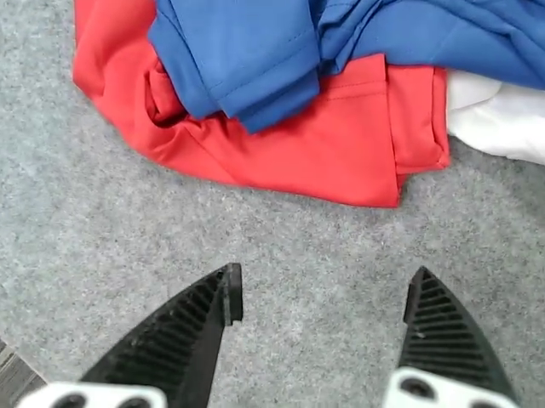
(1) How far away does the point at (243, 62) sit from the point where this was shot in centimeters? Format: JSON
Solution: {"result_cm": 17.6}
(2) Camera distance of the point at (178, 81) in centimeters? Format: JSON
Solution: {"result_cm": 18.4}
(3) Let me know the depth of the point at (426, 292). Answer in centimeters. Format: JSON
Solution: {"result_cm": 10.8}
